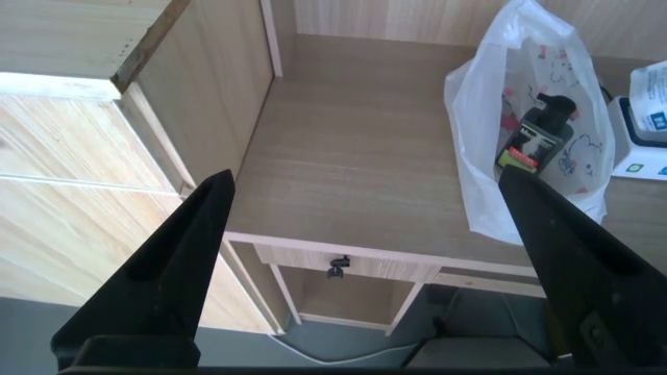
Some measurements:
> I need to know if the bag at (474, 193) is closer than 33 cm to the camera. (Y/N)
N
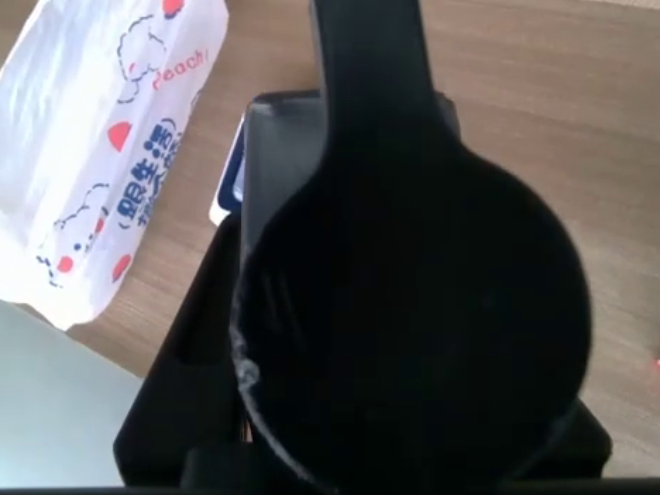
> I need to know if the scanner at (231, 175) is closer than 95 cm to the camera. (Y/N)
Y
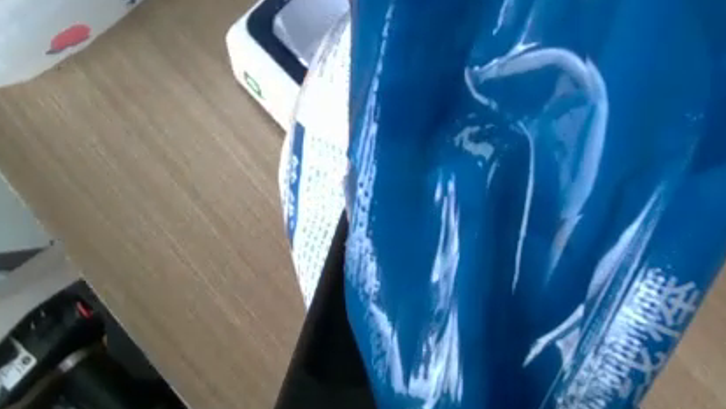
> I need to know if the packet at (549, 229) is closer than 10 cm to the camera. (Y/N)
Y
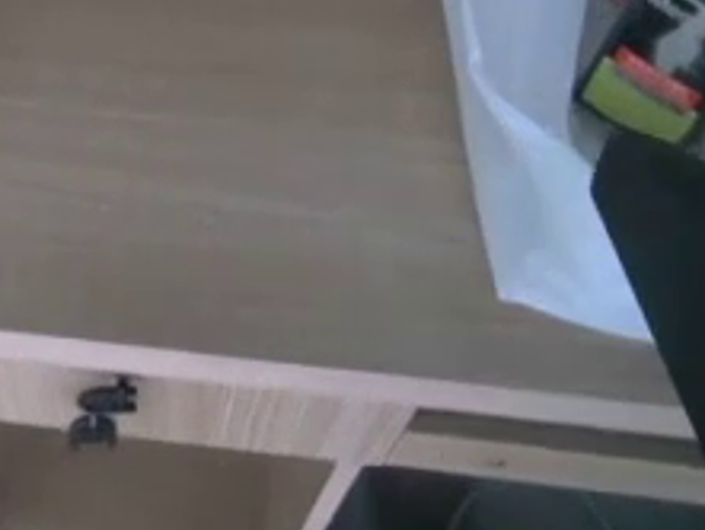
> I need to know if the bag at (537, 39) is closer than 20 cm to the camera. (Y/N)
N
